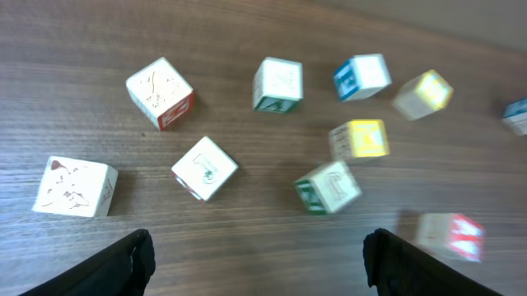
(1) the pale wooden cube @ (328, 189), width
Use inches. Format: JSON
Solution: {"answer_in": 1.6}
(2) Camera distance of the plain-faced cube @ (277, 83), in inches? Format: JSON
Solution: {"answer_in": 7.8}
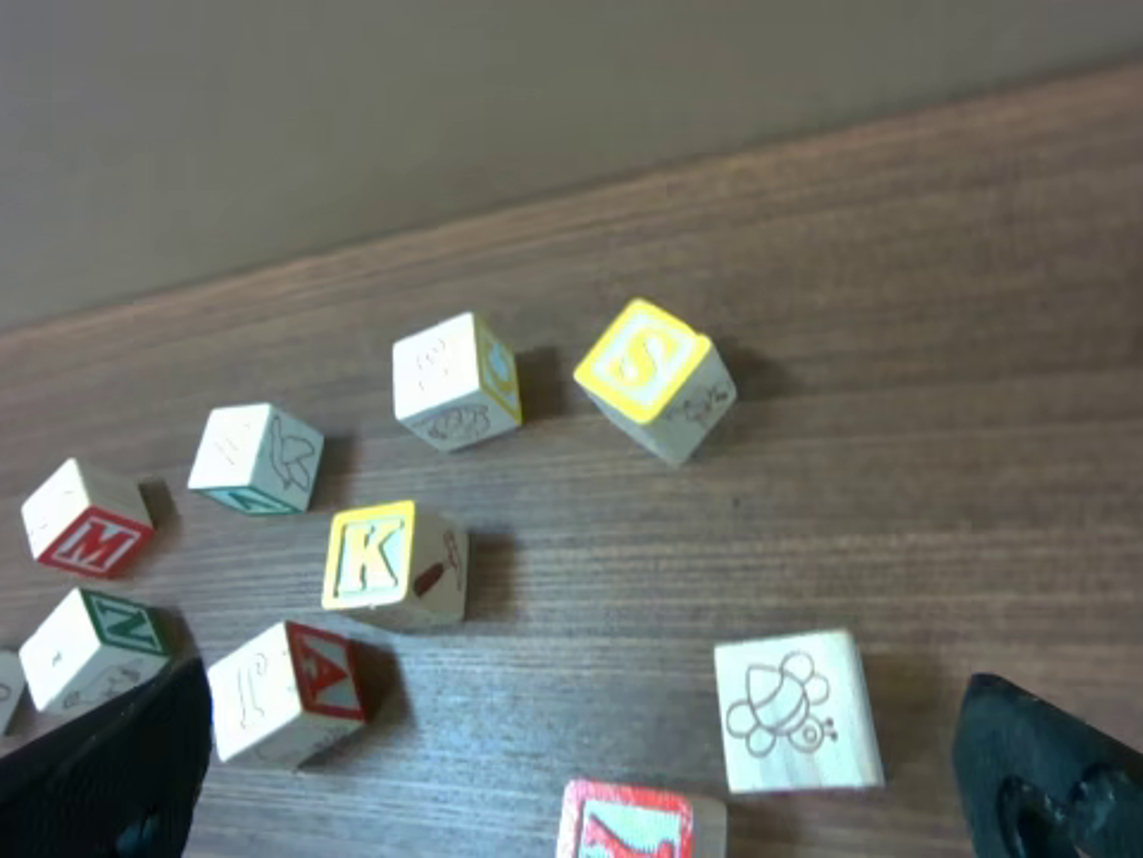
(3) the plain-faced cube @ (260, 449), width
Use inches. Format: JSON
Solution: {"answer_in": 1.6}
(4) Camera distance of the plain-faced cube @ (260, 449), in inches? Format: JSON
Solution: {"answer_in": 10.3}
